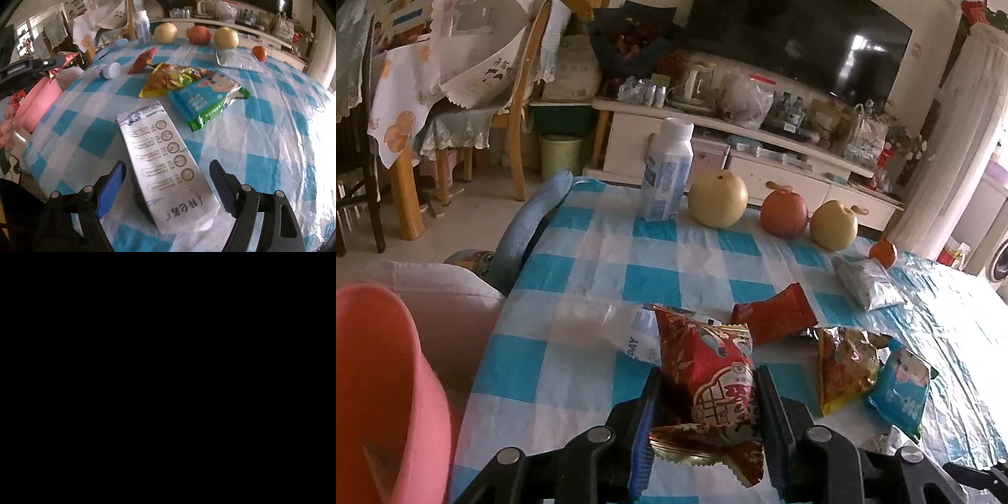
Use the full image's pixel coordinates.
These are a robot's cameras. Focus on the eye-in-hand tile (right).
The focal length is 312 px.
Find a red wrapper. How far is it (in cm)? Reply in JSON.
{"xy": [773, 313], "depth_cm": 26.9}
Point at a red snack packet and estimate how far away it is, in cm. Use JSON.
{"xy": [715, 383], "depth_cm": 10.5}
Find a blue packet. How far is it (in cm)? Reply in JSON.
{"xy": [900, 387], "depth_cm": 24.9}
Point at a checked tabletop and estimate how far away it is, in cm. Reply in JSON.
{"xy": [563, 362], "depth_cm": 21.2}
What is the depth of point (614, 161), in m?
1.249
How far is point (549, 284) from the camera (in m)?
0.266
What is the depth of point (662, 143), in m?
0.336
